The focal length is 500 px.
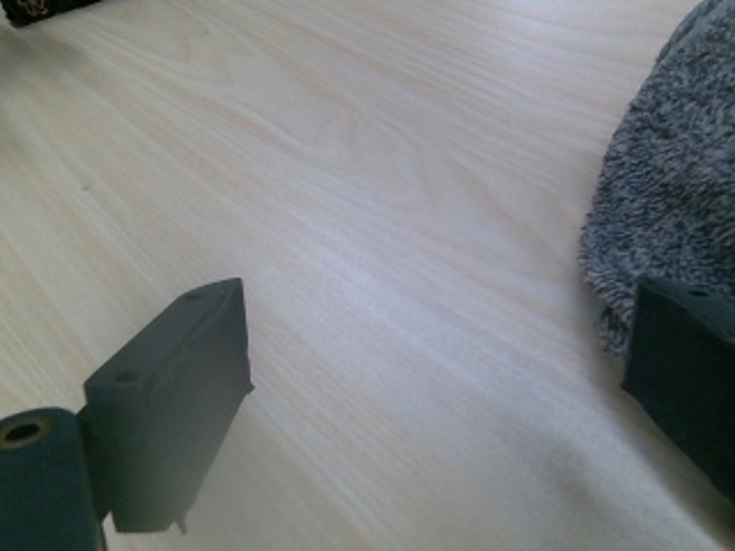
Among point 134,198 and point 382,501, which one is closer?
point 382,501

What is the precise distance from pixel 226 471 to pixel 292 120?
0.16 metres

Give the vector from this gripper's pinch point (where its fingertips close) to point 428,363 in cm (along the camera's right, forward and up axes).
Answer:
(0.6, 5.1, -2.3)

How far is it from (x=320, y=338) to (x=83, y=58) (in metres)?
0.26

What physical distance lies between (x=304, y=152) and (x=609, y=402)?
0.522ft

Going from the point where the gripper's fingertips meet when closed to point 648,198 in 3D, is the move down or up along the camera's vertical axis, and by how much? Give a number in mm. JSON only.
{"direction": "up", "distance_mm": 30}

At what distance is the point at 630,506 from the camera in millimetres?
130

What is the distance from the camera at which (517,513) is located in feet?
0.44

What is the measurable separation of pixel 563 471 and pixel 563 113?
14.3 centimetres

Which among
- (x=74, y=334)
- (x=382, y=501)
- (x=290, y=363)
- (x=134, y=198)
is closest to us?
(x=382, y=501)

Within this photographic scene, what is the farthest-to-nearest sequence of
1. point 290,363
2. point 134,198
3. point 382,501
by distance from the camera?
1. point 134,198
2. point 290,363
3. point 382,501

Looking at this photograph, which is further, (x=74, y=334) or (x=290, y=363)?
(x=74, y=334)

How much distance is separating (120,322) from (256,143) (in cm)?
9.9

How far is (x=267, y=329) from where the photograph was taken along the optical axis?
0.18 metres

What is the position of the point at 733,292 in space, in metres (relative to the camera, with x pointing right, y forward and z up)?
(0.090, 0.117, -0.004)

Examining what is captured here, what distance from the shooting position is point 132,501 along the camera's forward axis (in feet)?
0.22

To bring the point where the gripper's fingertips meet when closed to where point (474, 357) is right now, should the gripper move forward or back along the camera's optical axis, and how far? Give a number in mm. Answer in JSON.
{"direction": "forward", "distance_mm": 49}

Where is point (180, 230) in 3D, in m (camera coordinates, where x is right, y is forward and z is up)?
(-0.080, 0.218, 0.019)

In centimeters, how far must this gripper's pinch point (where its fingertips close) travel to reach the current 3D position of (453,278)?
6.7

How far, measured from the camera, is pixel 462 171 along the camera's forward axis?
201 mm

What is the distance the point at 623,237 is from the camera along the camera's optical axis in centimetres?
15.2

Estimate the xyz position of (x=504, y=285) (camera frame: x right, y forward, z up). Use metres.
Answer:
(0.048, 0.171, -0.004)

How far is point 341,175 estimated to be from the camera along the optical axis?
21.4 centimetres

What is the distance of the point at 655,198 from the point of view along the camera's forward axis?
146 mm

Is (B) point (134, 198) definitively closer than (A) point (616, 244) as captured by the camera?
No

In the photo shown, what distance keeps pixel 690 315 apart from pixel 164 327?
83 millimetres

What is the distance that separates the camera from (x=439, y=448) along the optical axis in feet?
0.49
